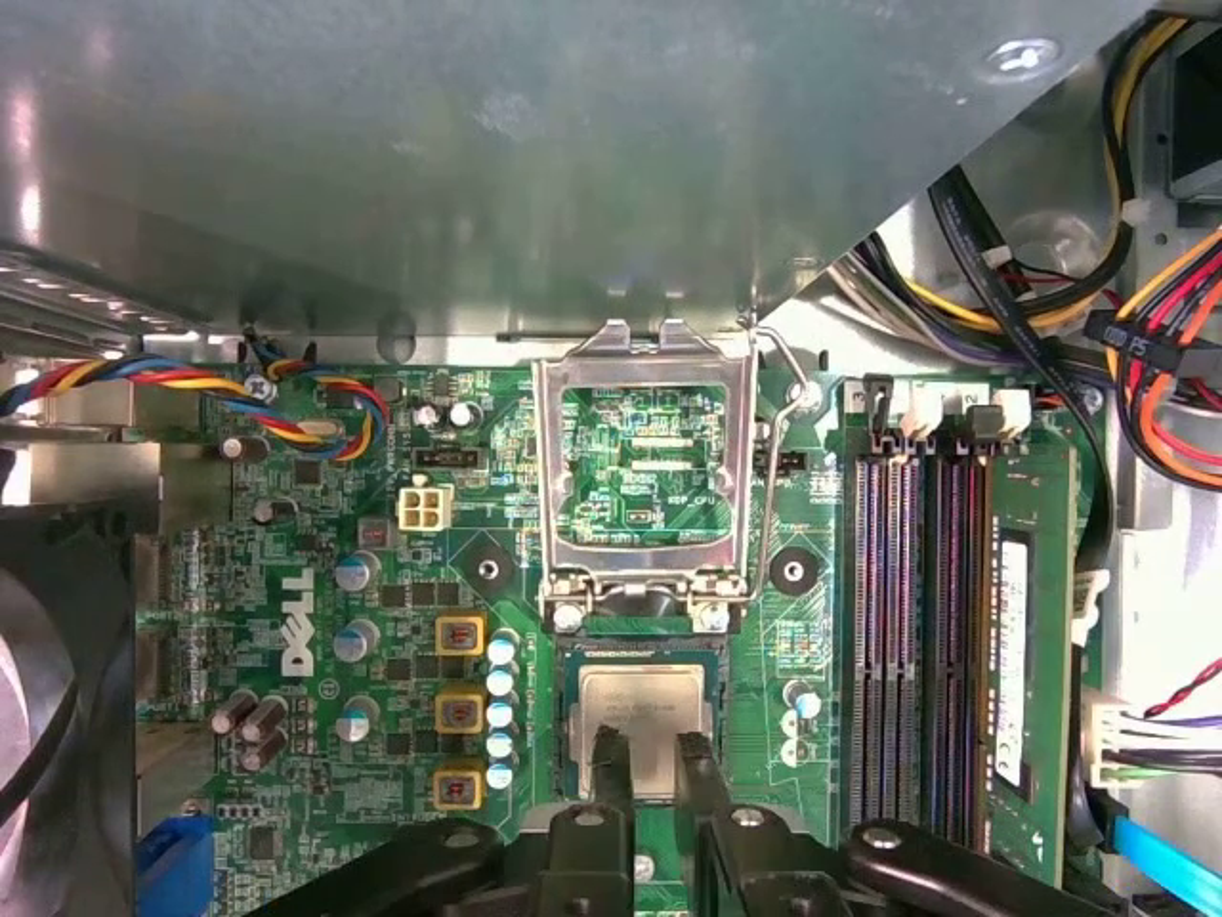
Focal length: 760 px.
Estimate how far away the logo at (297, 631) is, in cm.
18.6
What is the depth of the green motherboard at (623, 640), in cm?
17.3
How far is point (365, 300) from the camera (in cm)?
15.2
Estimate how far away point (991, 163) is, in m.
0.202
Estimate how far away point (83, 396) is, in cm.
15.4
